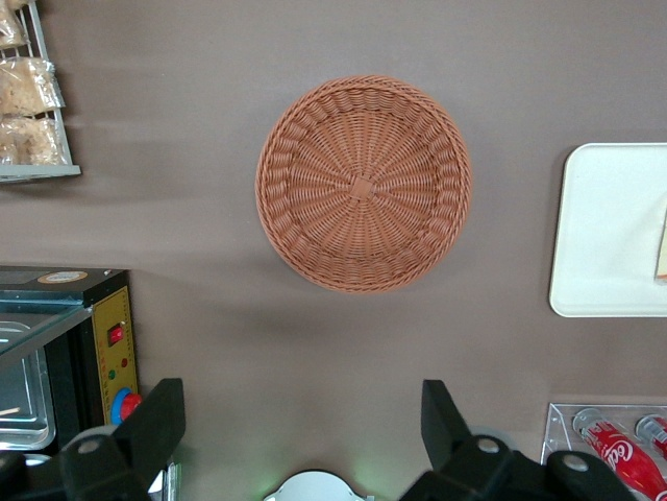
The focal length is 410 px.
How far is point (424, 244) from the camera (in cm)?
58.9
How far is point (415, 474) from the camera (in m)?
0.716
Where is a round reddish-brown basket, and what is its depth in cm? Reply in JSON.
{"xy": [362, 187], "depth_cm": 58.8}
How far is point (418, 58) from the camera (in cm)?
56.2
